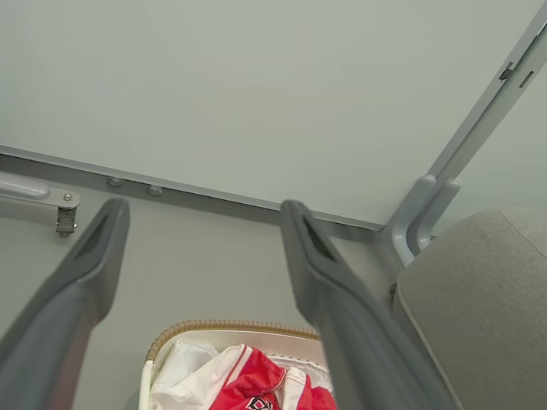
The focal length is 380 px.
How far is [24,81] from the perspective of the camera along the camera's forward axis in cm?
61.2

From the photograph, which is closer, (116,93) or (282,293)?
(116,93)

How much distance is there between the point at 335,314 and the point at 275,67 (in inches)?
26.75

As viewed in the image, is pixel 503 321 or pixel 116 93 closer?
pixel 503 321

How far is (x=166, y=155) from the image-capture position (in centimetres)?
75.7

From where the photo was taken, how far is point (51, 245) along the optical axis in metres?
0.639

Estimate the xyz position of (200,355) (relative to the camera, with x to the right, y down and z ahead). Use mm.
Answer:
(-93, 199, 474)

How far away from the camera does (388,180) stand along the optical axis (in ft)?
2.953

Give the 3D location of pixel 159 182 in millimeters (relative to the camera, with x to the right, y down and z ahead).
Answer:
(-245, -51, 790)

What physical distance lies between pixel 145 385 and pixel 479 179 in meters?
0.869

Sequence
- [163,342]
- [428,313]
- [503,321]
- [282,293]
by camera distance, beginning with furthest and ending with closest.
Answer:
[282,293] → [428,313] → [503,321] → [163,342]

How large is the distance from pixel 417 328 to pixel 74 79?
0.747 metres

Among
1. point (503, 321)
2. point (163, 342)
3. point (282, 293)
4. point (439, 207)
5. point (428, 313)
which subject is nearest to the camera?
point (163, 342)

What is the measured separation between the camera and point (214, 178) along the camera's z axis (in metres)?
0.810

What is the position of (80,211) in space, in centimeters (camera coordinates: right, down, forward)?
(-40.6, 1.1, 73.2)

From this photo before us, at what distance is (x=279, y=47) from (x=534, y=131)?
1.935ft

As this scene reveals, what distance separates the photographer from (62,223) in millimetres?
640

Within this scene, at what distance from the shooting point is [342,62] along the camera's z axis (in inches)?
28.32

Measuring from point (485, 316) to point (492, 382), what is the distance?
8.8 centimetres

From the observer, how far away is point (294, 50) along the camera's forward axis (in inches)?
27.12

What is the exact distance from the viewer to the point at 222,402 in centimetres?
44.8

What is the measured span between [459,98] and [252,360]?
65.1 cm

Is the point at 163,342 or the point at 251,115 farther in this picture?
the point at 251,115
